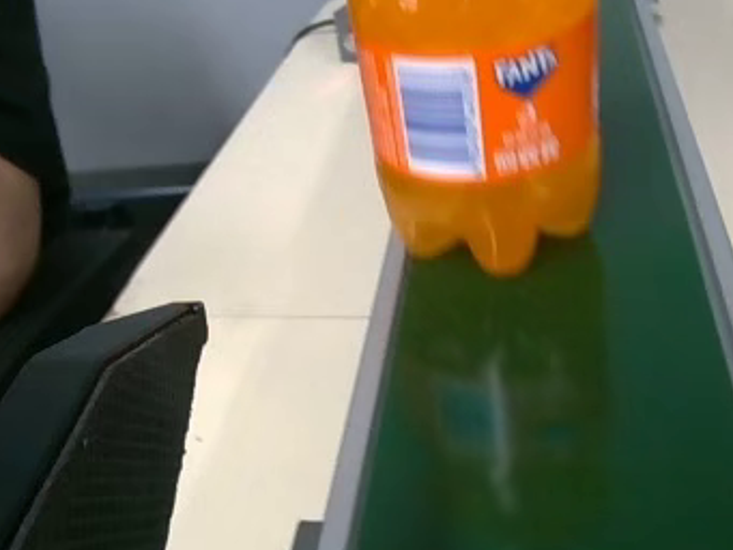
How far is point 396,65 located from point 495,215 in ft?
0.151

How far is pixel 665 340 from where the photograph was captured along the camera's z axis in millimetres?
195

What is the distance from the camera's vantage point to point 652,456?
0.552 ft

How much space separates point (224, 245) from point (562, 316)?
262mm

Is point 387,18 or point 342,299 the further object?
point 342,299

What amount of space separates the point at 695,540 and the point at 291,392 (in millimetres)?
200

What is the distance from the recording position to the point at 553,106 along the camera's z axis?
0.673ft

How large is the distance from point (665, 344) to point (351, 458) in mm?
77

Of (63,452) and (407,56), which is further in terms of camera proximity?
(407,56)

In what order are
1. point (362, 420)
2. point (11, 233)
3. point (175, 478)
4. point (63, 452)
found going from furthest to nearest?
point (11, 233)
point (362, 420)
point (175, 478)
point (63, 452)

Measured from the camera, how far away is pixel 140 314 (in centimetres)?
9.4

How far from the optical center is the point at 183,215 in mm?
476

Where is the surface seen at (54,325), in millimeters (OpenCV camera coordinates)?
(-183, 30, 508)

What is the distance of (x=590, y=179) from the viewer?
0.226 m

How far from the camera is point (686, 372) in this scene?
0.609 feet

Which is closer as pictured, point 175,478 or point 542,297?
point 175,478

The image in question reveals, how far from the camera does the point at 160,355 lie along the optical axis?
0.088 meters

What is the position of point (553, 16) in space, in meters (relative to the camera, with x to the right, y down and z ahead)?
(0.044, -0.061, 0.197)

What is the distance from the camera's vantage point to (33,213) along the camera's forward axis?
1.702ft

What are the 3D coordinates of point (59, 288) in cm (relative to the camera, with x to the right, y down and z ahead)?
(-18.8, 0.9, 53.0)

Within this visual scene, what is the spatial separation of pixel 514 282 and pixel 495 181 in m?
0.028

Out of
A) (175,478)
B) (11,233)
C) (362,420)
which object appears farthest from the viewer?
(11,233)

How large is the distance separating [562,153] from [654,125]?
3.61 inches
